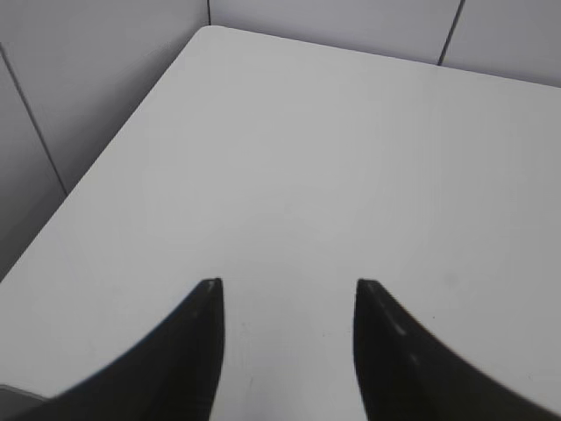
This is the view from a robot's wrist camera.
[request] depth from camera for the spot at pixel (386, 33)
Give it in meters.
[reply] 0.641 m
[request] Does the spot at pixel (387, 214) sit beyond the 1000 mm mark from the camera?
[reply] nope
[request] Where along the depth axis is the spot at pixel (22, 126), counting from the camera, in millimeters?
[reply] 409 mm
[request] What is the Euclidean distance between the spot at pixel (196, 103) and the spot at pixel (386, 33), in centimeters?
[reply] 30.5 cm
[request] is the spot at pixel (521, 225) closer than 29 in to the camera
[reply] yep
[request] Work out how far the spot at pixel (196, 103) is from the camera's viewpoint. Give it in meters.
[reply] 0.544 m
